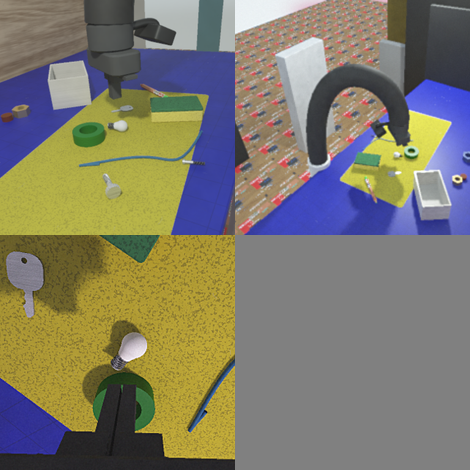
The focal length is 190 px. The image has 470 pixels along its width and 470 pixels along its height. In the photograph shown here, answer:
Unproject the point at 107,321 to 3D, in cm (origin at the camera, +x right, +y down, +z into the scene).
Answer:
(-0.7, -2.6, 15.9)

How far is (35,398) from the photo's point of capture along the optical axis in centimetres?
20.5

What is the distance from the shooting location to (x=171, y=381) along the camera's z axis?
0.180m

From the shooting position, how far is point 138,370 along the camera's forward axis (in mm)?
178

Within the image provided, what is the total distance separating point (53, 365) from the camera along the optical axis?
185mm

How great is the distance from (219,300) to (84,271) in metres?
0.106

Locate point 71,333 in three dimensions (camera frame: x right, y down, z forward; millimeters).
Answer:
(-38, -17, 167)

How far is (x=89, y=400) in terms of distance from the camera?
0.200 metres

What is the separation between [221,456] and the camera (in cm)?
22.2

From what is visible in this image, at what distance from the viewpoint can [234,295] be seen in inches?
5.41

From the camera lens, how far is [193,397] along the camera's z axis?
186 mm

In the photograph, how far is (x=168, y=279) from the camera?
138 millimetres

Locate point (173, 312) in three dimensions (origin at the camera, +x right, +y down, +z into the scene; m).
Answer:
(0.046, -0.033, 0.149)
